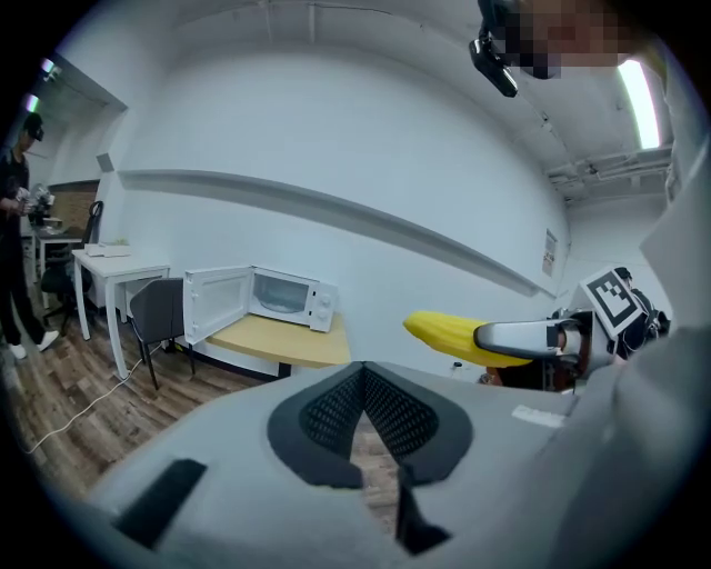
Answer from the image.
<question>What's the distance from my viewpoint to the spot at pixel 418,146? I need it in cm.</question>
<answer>100.9 cm.</answer>
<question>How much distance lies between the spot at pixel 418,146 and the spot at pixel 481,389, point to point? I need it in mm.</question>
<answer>1483 mm.</answer>
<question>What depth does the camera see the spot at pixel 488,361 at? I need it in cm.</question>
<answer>13.8 cm.</answer>
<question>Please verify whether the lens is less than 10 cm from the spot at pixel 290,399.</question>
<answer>Yes.</answer>
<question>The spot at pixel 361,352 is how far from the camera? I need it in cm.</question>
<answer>128.4 cm.</answer>
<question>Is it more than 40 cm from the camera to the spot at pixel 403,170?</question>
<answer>Yes.</answer>
